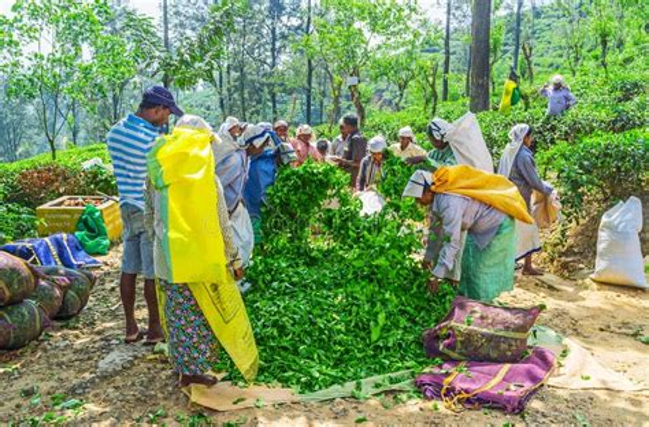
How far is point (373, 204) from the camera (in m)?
5.859
